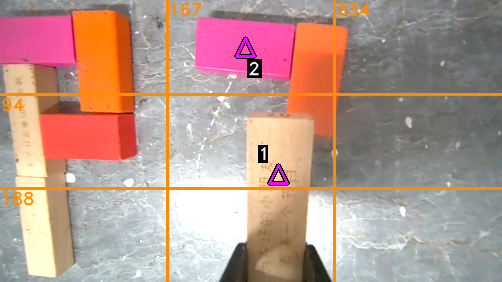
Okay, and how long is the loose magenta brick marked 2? 6.0 cm
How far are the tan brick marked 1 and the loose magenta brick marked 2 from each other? 8.2 cm
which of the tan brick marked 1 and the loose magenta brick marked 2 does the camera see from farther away the loose magenta brick
